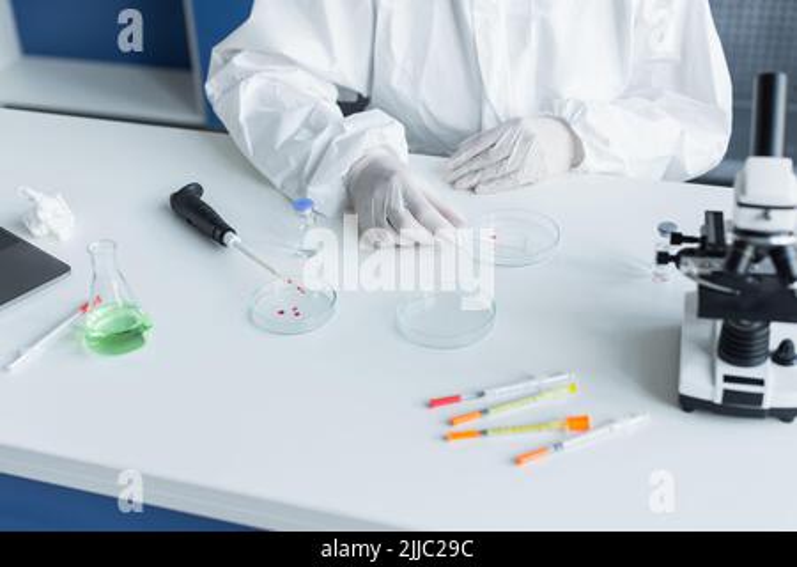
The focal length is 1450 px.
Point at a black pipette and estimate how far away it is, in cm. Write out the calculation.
Position in the image: (213, 224)
Edges: (172, 194), (287, 280)
Size in the image = sqrt((287 - 172)**2 + (280 - 194)**2) = 144 px
Physical size ~ 15.3 cm
Distance from the camera = focal length * physical size / size in the image = 1450 * 15.3 / 144 = 154.1 cm
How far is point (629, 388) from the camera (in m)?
1.31
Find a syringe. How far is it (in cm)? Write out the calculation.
Position in the image: (585, 438)
Edges: (516, 463), (649, 417)
Size in the image = sqrt((649 - 516)**2 + (463 - 417)**2) = 141 px
Physical size ~ 12.2 cm
Distance from the camera = focal length * physical size / size in the image = 1450 * 12.2 / 141 = 125.5 cm
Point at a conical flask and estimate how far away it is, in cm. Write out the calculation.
Position in the image: (112, 307)
Edges: (101, 241), (121, 353)
Size in the image = sqrt((121 - 101)**2 + (353 - 241)**2) = 114 px
Physical size ~ 10.9 cm
Distance from the camera = focal length * physical size / size in the image = 1450 * 10.9 / 114 = 138.6 cm
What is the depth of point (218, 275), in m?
1.48
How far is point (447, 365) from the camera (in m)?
1.34
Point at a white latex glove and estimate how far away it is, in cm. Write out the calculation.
Position in the image: (514, 155)
Edges: (448, 172), (576, 139)
Size in the image = sqrt((576 - 448)**2 + (172 - 139)**2) = 132 px
Physical size ~ 14.7 cm
Distance from the camera = focal length * physical size / size in the image = 1450 * 14.7 / 132 = 161.5 cm
